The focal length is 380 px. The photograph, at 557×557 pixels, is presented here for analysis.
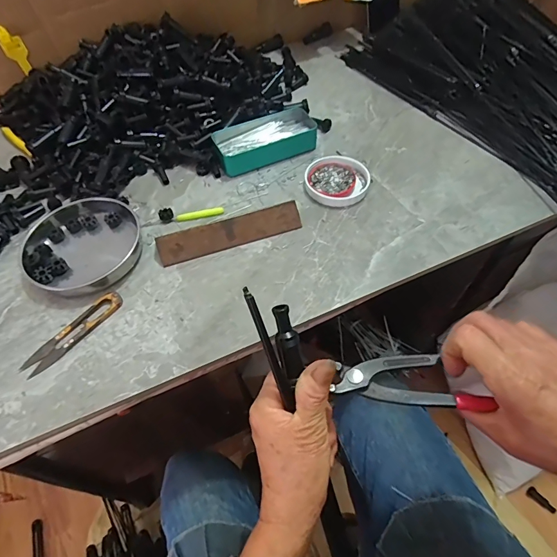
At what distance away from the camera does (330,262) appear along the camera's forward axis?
1.534ft

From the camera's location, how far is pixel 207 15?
28.93 inches

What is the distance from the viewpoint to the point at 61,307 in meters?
0.442

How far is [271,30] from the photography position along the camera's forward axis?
30.97 inches

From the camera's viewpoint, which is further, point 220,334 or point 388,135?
point 388,135

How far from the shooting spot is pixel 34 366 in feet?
1.316

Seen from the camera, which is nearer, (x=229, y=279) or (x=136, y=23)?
(x=229, y=279)

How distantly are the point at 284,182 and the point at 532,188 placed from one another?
1.162 ft

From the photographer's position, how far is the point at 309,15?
0.760m

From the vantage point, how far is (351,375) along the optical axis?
29.8cm

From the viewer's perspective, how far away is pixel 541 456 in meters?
0.249

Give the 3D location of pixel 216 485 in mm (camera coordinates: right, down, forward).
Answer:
(-88, 293, 537)

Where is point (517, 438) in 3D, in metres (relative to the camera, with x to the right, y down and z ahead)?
(0.164, 0.109, 0.260)

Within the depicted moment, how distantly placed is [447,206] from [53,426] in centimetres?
53.7

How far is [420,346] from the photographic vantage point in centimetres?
109.9

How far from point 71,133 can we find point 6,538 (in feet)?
3.489

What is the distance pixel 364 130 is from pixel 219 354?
446 mm

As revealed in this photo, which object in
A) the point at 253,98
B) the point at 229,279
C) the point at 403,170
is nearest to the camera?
the point at 229,279

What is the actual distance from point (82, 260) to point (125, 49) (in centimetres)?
39.7

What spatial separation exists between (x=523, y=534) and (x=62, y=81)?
1.462m

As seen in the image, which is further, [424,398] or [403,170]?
[403,170]

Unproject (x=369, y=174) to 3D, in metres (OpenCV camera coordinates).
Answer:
(0.132, -0.151, 0.551)

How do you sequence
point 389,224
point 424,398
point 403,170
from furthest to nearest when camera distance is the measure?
point 403,170, point 389,224, point 424,398
